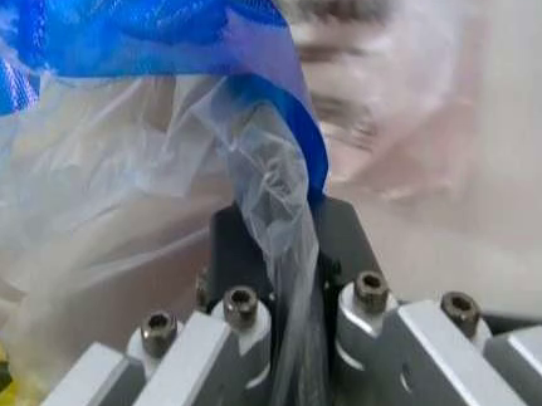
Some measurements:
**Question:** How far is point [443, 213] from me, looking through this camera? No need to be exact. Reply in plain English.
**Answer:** It's about 42cm away.

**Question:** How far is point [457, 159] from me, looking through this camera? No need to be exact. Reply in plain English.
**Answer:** It's about 31cm away.

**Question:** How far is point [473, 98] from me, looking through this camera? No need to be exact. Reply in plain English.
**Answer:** It's about 30cm away.

